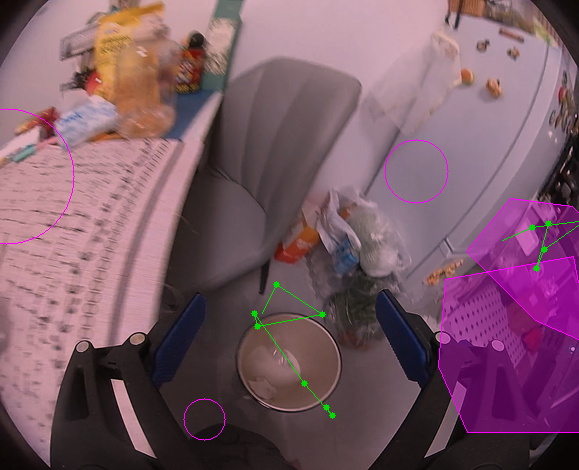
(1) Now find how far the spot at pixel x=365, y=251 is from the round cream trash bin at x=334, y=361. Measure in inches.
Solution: approximately 17.3 in
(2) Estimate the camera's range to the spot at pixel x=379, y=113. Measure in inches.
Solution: approximately 30.2 in
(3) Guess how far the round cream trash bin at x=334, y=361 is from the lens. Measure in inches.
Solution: approximately 18.4 in
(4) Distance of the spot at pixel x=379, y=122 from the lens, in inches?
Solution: approximately 32.1 in
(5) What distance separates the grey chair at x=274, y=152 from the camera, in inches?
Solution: approximately 24.3 in
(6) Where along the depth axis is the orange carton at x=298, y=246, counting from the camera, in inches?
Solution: approximately 40.6 in
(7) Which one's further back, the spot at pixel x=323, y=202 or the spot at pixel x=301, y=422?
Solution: the spot at pixel x=323, y=202
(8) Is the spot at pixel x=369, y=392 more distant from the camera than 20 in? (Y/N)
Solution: Y
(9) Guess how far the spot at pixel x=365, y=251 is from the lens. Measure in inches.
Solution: approximately 31.2 in
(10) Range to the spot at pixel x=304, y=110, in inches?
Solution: approximately 19.8 in
